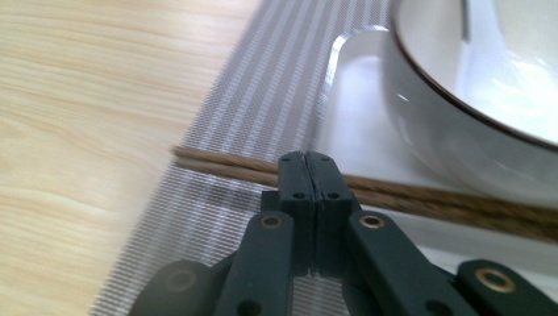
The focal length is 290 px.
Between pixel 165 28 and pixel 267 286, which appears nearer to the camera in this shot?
pixel 267 286

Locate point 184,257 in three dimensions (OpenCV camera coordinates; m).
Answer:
(-0.042, 0.044, 0.127)

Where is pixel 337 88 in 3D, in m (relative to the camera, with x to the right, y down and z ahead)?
(0.037, -0.043, 0.178)

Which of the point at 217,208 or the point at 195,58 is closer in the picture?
the point at 217,208

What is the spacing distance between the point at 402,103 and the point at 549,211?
65mm

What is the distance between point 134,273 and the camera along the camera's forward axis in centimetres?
12.4

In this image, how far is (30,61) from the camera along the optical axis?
20.7 cm

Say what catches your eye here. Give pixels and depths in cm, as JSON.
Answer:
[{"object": "spoon", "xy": [483, 40], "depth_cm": 12.8}, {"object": "chopsticks", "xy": [216, 163], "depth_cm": 13.2}, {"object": "placemat", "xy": [263, 99], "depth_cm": 17.9}]

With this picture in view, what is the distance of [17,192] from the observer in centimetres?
14.9

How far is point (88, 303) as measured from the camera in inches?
4.68

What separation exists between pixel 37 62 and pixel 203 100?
13.4 centimetres

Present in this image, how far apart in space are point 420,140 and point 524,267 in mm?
73

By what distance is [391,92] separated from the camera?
0.369ft

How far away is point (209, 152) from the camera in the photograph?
158 mm

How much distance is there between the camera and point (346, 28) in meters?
0.217

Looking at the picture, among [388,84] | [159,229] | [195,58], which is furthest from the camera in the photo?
[195,58]

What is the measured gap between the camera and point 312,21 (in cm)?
22.3

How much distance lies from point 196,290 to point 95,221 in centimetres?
11.3
